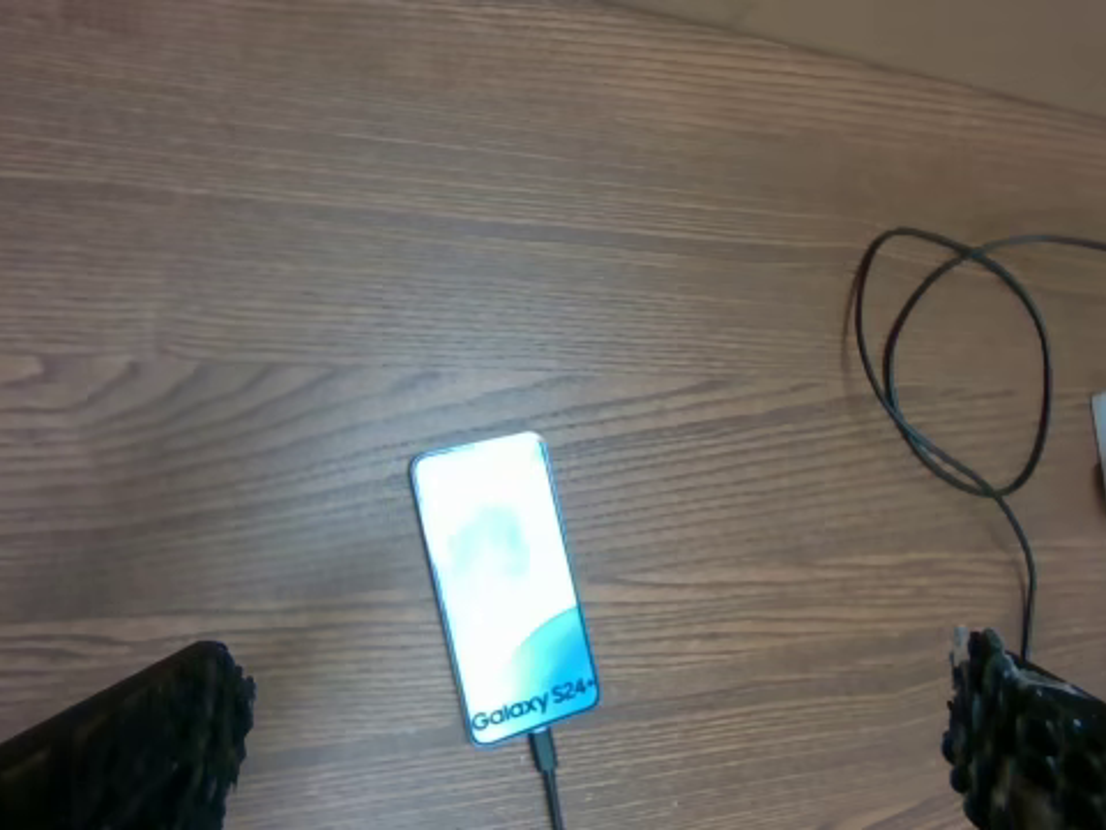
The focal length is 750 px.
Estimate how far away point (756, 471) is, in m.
0.490
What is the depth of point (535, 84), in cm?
47.2
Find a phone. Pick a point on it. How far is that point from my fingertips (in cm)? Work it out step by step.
Where the fingertips would meet: at (598, 681), depth ≈ 9.5 cm
Phone: at (482, 483), depth ≈ 41.2 cm
Forward = object depth - fingertip depth = 41.2 - 9.5 = 31.7 cm
Right of the fingertips ≈ -6.7 cm
Down from the fingertips ≈ 0.3 cm
Total distance = sqrt(forward^2 + right^2 + down^2) = sqrt(31.7^2 + (-6.7)^2 + 0.3^2) = 32.4 cm
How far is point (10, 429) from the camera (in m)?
0.343
